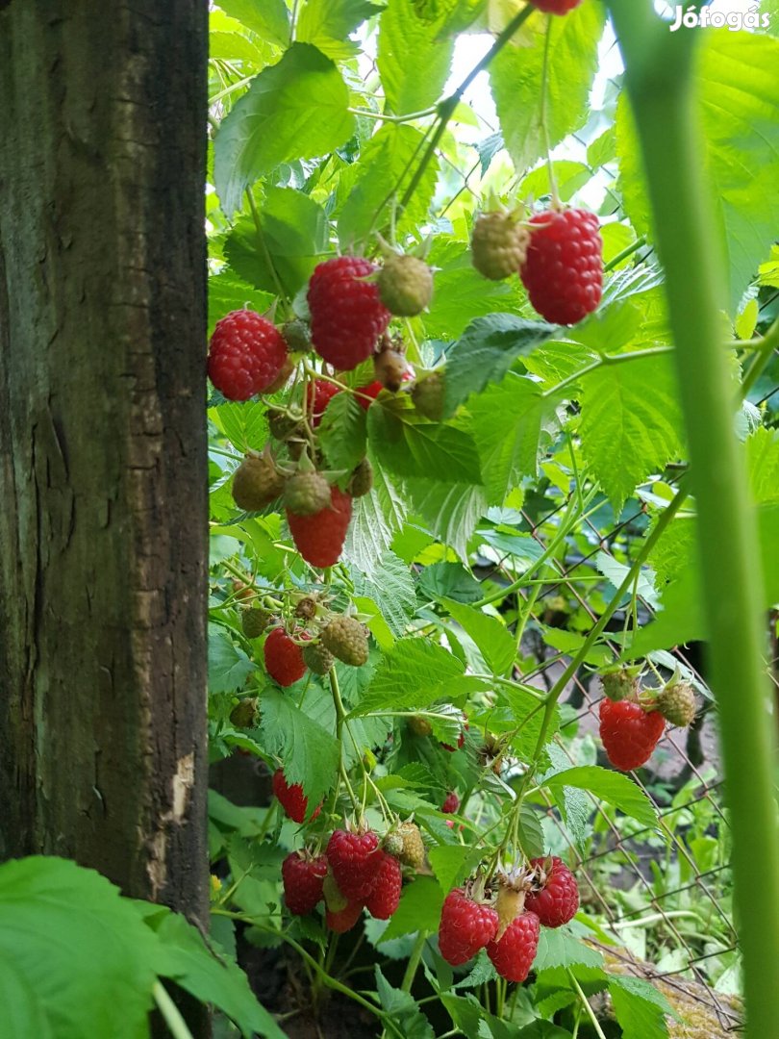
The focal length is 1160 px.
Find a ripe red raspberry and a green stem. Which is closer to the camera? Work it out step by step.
Ripe red raspberry: pixel (564, 265), depth ≈ 24.7 cm
Green stem: pixel (596, 635), depth ≈ 31.6 cm
Depths: 24.7 < 31.6
Answer: ripe red raspberry
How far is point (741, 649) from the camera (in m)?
0.158
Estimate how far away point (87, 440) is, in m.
0.273
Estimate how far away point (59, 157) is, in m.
0.268
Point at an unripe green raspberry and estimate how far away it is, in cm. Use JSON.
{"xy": [497, 245], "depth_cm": 24.6}
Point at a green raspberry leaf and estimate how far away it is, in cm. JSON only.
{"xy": [281, 120], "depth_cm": 28.4}
